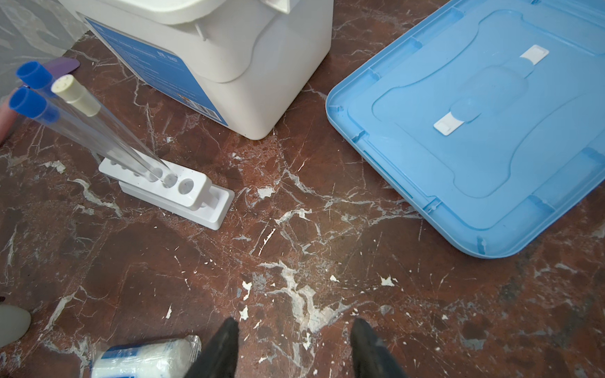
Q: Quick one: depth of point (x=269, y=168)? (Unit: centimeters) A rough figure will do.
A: 29 cm
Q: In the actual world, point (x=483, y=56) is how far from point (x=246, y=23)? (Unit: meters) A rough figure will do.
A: 0.30 m
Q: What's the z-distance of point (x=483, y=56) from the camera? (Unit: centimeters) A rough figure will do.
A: 31 cm
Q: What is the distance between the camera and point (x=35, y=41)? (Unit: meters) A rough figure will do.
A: 0.48 m
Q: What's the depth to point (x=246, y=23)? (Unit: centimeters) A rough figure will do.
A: 19 cm
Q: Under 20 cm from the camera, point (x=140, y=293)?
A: no
